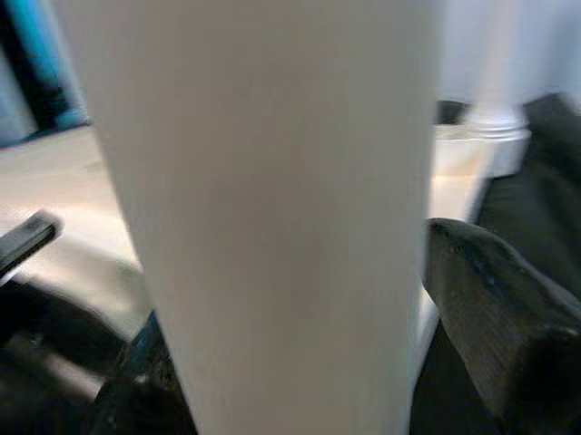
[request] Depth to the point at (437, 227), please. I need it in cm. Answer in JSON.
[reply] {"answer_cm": 8}
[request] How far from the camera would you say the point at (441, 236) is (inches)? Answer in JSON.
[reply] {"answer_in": 3}
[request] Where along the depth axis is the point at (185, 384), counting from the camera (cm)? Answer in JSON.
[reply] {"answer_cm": 6}
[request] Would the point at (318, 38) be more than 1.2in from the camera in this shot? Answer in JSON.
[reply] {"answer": true}
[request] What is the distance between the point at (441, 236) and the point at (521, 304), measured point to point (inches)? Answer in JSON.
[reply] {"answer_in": 1}
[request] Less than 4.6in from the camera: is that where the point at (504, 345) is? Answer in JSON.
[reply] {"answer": true}
